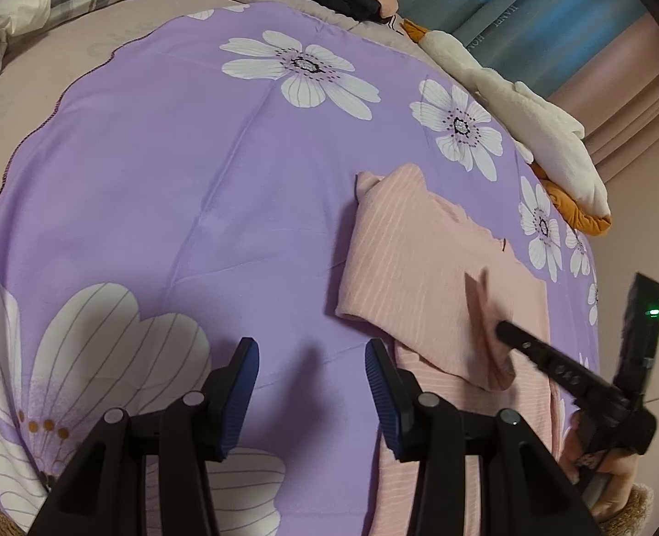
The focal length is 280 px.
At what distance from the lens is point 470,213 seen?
0.358 m

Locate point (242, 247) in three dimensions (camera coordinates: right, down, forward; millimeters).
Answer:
(-53, -13, 166)

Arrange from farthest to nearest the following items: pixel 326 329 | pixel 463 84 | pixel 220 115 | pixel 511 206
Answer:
pixel 463 84 → pixel 511 206 → pixel 220 115 → pixel 326 329

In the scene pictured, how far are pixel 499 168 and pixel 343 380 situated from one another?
0.539 meters

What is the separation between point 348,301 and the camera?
6.45 inches

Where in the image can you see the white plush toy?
(541, 131)

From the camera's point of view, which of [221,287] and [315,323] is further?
[315,323]

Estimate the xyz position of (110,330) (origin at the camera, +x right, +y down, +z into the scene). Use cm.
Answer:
(-10.7, 3.0, 10.5)

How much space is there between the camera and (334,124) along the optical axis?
280 millimetres

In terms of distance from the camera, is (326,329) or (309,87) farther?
(309,87)

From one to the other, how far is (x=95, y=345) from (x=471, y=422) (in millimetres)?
158

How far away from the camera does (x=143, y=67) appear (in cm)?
18.3

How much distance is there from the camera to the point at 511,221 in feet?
1.435

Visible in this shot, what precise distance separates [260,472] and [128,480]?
9.0 centimetres

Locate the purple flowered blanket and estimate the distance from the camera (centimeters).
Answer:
(178, 181), 16.0 centimeters

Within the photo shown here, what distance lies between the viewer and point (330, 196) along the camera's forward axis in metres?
0.225

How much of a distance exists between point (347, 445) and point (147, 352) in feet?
0.400

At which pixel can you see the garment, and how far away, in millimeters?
(412, 268), 199 millimeters

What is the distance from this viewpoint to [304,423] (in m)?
0.137

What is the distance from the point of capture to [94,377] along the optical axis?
3.58 inches
